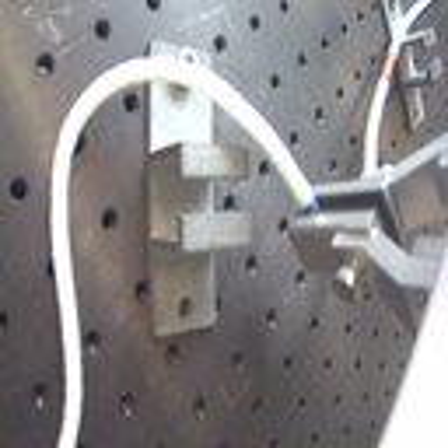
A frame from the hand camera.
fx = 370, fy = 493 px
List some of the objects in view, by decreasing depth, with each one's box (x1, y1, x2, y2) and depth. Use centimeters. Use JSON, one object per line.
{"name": "metal bracket", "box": [382, 0, 444, 133], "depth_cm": 25.4}
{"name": "metal bracket", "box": [147, 42, 252, 336], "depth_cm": 11.8}

